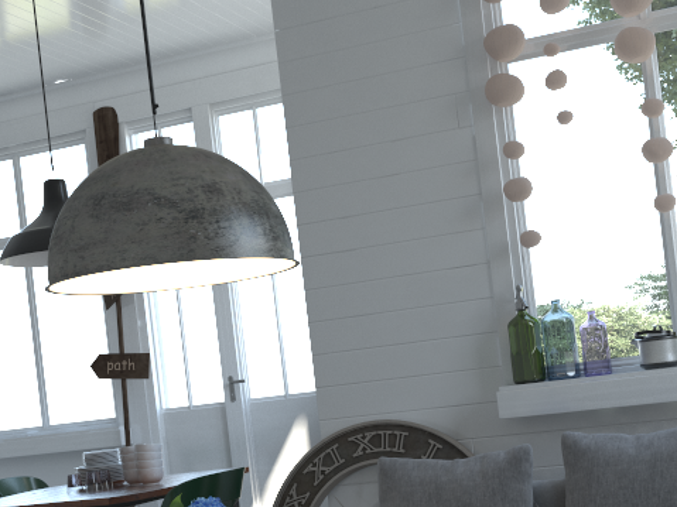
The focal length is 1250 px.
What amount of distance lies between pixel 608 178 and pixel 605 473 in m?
1.32

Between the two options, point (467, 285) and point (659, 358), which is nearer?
point (659, 358)

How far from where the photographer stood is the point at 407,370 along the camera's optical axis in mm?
5483

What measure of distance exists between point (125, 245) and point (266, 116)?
5.84m

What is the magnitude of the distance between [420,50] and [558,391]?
161 cm

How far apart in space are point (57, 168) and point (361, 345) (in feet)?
13.7

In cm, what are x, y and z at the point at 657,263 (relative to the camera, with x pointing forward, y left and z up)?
(521, -131, -4)

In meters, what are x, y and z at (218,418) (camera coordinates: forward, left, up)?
(8.43, 0.82, -1.12)

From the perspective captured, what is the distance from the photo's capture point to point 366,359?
5.55 metres

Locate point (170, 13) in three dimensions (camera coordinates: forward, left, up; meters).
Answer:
(7.75, 1.02, 1.44)

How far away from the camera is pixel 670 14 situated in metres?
5.25

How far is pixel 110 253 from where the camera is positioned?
2.70m

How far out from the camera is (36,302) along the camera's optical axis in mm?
9014

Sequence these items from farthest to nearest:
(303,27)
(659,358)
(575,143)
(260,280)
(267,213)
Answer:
(260,280) > (303,27) > (575,143) > (659,358) > (267,213)

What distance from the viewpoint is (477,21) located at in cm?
547

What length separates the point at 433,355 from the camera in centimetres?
545

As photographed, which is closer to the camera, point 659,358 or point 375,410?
point 659,358

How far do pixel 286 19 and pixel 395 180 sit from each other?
908mm

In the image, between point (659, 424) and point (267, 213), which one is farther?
point (659, 424)

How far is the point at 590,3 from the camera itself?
5385mm

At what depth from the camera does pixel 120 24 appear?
7.84 meters

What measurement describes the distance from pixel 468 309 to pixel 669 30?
4.59 ft

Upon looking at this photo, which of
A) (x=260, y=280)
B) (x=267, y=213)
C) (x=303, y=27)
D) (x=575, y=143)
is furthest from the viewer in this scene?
(x=260, y=280)
